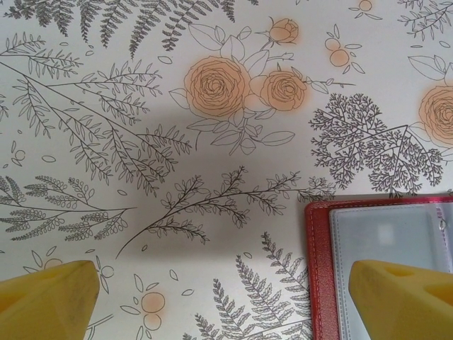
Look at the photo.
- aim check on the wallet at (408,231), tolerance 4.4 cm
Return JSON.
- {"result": false}
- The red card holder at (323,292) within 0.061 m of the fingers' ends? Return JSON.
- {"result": false}
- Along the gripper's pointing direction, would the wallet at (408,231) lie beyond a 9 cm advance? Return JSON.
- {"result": false}
